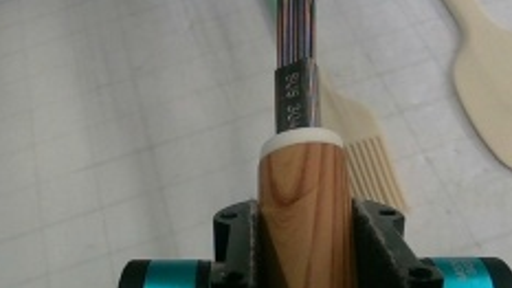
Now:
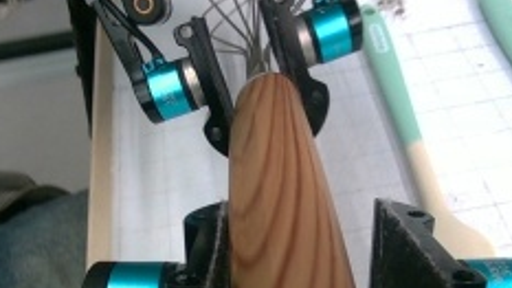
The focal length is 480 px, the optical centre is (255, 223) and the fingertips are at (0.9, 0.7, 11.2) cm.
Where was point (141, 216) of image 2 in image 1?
[3, 140]
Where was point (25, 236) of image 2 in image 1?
out of view
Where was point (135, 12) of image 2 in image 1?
out of view
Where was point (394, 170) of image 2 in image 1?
[272, 54]
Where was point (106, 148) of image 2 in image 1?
out of view
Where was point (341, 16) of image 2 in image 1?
out of view
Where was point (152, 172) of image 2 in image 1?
[12, 93]
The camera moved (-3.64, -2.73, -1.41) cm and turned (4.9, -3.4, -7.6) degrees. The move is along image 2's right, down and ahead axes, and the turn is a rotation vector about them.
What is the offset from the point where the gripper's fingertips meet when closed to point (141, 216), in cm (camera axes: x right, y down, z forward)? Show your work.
Match in image 1: (3, 140)
Lens distortion: small
Without the rotation = (3, 140) rotated by (-4.9, 3.4, 7.6) degrees = (51, 154)
Parallax in x = 51 - 141 = -90 px
Pixels from centre = 51 - 255 = -204 px
Depth = (focal length * move right - pixels from centre * move ahead) / parallax = (480 * (-3.64) - (-204) * (-1.41)) / (-90) = (-1747.2 - 287.64) / (-90) = -2034.84 / (-90) = 22.6 cm
Right of the camera = (x - centre x) * depth / focal length = (141 - 255) * 22.6 / 480 = -5.4 cm
Down from the camera = (y - centre y) * depth / focal length = (216 - 223) * 22.6 / 480 = -0.3 cm
From the fingertips = (right, down, depth) - fingertips = (-5.4, -0.3, 22.6) - (0.9, 0.7, 11.2) = (-6.3, -1.0, 11.4) cm
Between the fingers? no
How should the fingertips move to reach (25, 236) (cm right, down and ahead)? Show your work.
Match in image 1: out of view, so can't triangulate
Depth ≈ 31.7 cm
Right of the camera = (x - centre x) * depth / focal length = (25 - 255) * 31.7 / 480 = -15.2 cm
Down from the camera = (y - centre y) * depth / focal length = (236 - 223) * 31.7 / 480 = 0.9 cm
From the fingertips = (right, down, depth) - fingertips = (-15.2, 0.9, 31.7) - (0.9, 0.7, 11.2) = (-16.1, 0.2, 20.5) cm
Between the fingers? no
